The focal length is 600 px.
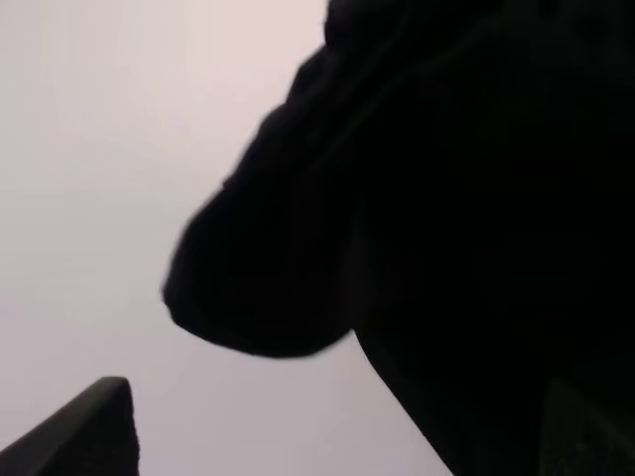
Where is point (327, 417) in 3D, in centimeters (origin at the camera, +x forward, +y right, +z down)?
(27.0, 0.4, 7.9)

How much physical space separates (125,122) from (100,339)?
0.130 metres

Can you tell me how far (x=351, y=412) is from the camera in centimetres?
26.4

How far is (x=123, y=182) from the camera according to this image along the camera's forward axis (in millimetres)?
361

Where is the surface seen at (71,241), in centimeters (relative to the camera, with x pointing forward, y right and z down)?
(38.3, -15.5, 0.1)

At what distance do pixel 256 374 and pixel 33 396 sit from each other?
0.599ft

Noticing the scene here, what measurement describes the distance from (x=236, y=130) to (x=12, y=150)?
0.206 meters

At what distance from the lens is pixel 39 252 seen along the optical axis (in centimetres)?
40.0

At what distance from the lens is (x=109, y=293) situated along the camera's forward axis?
35.8 centimetres

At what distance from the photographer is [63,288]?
0.383 metres

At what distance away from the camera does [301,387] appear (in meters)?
0.279

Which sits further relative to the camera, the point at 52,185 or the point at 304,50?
the point at 52,185

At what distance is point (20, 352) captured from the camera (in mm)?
401

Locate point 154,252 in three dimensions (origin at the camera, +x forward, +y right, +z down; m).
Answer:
(0.341, -0.093, 0.007)

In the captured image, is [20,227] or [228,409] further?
[20,227]

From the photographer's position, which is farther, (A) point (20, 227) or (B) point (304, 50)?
(A) point (20, 227)

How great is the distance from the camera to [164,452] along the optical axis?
324 mm

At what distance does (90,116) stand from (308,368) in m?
0.221

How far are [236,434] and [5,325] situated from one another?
210 mm

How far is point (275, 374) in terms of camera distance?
28.8 cm

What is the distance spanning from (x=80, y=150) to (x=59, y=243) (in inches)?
2.41
